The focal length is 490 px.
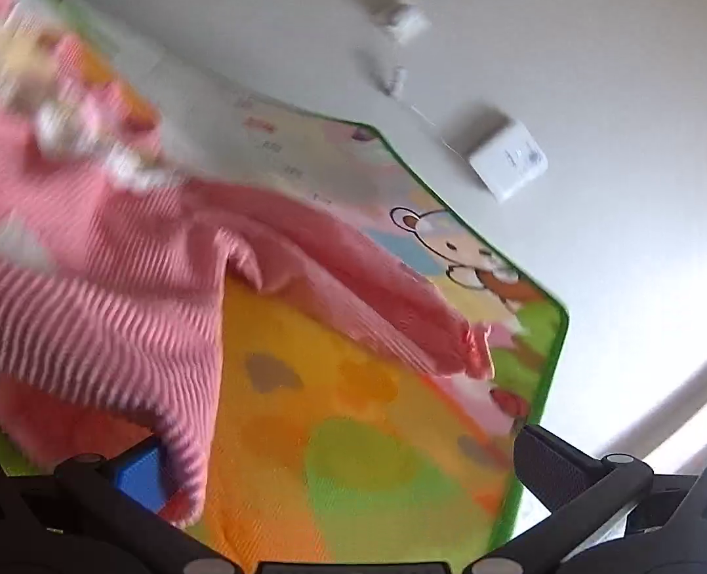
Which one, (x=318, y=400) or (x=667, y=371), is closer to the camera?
(x=318, y=400)

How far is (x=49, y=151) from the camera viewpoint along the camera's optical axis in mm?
233

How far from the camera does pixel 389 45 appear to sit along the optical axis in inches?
38.80

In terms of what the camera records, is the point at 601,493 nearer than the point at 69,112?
Yes

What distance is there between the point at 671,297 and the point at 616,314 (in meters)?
0.211

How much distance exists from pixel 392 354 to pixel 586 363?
1168mm

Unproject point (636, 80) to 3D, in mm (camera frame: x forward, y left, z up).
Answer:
(1030, -723, 547)

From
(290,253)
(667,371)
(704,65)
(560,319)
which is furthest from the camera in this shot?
(667,371)

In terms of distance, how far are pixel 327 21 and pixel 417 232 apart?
572 millimetres

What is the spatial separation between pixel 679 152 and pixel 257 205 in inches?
49.83

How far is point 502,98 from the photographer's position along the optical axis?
104.4 centimetres

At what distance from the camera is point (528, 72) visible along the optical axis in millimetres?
1021

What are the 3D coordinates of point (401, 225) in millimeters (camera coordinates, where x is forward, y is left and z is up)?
(726, -72, 93)

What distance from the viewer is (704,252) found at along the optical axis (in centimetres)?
120.7

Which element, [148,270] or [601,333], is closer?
[148,270]

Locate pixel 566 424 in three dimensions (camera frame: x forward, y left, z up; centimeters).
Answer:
(141.0, -67.8, -42.9)

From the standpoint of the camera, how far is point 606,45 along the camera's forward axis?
996 millimetres

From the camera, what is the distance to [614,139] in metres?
1.087

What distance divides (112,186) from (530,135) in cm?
102.4

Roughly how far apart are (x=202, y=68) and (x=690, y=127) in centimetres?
125.9

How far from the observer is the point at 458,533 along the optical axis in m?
0.242

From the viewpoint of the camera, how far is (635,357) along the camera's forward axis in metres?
1.329

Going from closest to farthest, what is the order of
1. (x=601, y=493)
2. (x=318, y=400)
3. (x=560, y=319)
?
(x=601, y=493) → (x=318, y=400) → (x=560, y=319)
